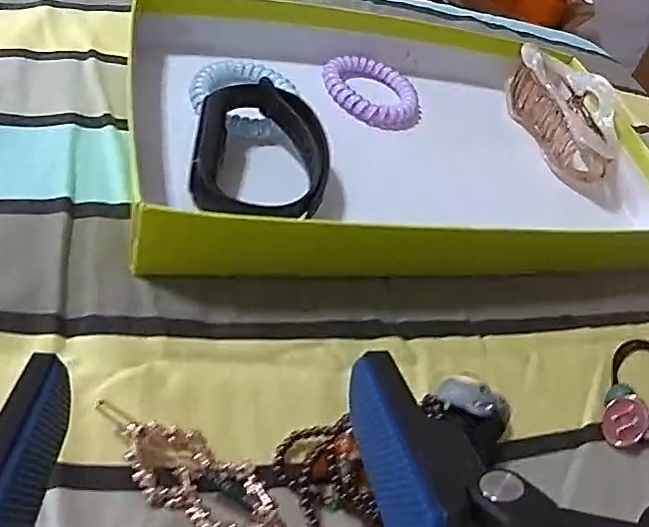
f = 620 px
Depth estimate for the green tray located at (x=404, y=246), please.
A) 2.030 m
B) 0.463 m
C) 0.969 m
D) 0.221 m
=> D
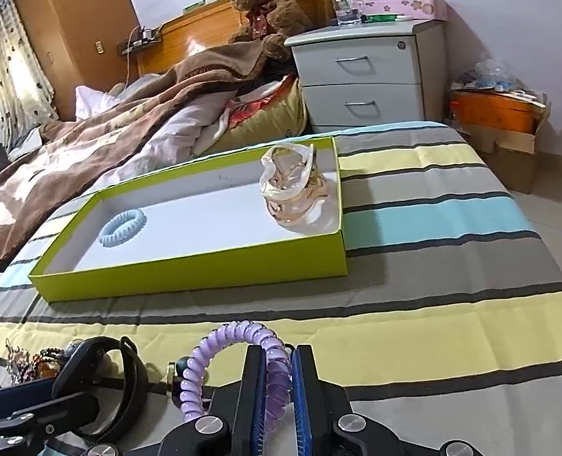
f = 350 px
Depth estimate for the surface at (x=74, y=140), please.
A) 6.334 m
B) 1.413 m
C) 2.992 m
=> B
